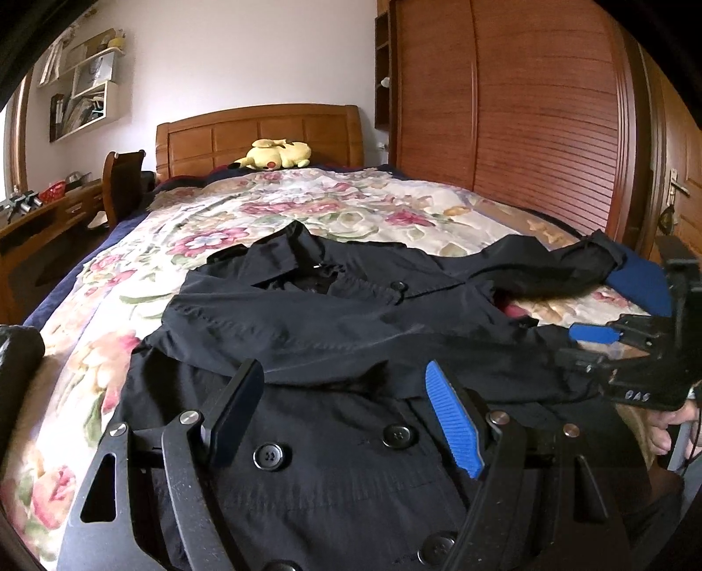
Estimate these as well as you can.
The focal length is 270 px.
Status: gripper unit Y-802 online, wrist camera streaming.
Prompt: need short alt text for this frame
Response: A black coat lies spread on a floral bed in a bedroom, with gripper jaws in the foreground.

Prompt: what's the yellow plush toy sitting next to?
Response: The wooden headboard

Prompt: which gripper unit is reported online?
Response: Gripper unit Y-802 is reported online.

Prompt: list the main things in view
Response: A black coat, a bed with a floral cover, a yellow plush toy, a wooden wardrobe, a desk, a chair, wall shelves and grippers.

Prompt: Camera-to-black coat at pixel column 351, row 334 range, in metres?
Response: 0.287

